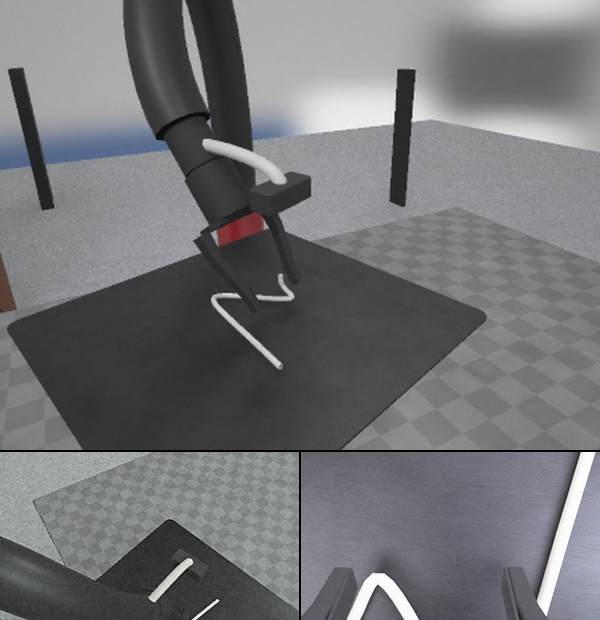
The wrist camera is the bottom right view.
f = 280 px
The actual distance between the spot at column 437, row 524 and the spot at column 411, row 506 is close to 1.6 cm.
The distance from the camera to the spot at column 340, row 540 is 14.2 cm.
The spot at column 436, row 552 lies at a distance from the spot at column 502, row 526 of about 3.5 cm.
